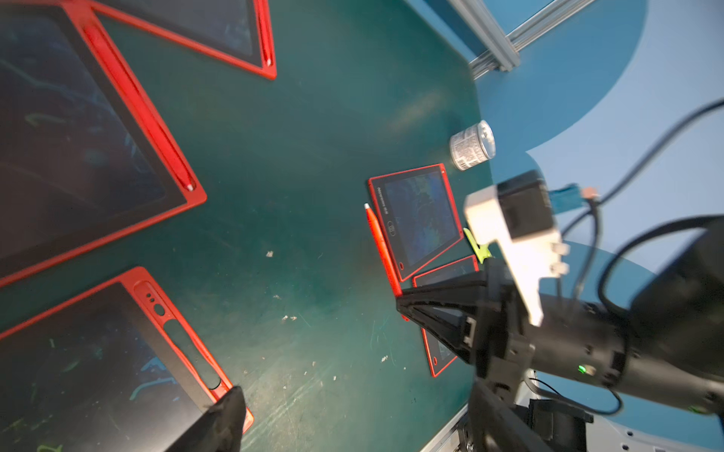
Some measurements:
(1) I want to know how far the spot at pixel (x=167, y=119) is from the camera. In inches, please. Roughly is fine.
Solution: Close to 8 in.
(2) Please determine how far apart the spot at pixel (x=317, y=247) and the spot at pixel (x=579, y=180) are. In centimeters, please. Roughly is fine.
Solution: It comes to 62 cm.
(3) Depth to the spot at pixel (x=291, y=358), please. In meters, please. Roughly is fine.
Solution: 0.24 m, roughly.
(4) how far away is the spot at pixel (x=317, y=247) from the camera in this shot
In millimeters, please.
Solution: The camera is 273 mm from the spot at pixel (x=317, y=247).
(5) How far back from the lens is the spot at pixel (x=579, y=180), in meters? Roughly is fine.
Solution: That's 0.56 m.
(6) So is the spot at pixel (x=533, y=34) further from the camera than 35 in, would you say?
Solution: No.
